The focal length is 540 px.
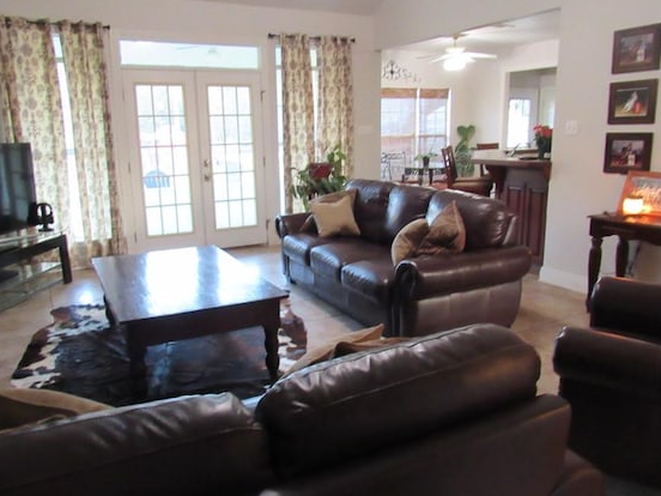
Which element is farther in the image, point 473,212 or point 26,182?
point 26,182

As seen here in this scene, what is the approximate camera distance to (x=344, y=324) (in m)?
3.83

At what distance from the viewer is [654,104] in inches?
150

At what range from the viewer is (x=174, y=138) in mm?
5938

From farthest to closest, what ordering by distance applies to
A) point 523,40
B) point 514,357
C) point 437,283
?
point 523,40, point 437,283, point 514,357

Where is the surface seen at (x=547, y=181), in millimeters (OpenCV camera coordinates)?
(1899, -581, 4722)

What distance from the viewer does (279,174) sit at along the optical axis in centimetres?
657

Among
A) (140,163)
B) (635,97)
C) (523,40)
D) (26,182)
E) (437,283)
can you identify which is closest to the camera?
(437,283)

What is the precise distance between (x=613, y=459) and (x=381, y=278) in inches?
64.3

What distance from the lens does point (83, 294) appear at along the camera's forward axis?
463 cm

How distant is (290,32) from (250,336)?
13.5 feet

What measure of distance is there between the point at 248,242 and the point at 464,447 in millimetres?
5618

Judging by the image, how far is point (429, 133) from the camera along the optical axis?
34.6 feet

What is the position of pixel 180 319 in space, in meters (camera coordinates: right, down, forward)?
(-0.76, 0.36, 2.70)

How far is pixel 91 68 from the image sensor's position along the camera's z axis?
529cm

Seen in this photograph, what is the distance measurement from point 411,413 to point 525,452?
12.4 inches

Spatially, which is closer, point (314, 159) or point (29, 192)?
point (29, 192)

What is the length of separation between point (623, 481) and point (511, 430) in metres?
1.31

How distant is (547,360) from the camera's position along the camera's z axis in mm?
3174

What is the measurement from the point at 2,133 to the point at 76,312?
2178 millimetres

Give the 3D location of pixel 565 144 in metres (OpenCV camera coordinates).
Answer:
(1.95, -0.86, 4.47)

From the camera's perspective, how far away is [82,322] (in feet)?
12.7

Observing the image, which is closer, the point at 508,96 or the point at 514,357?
the point at 514,357
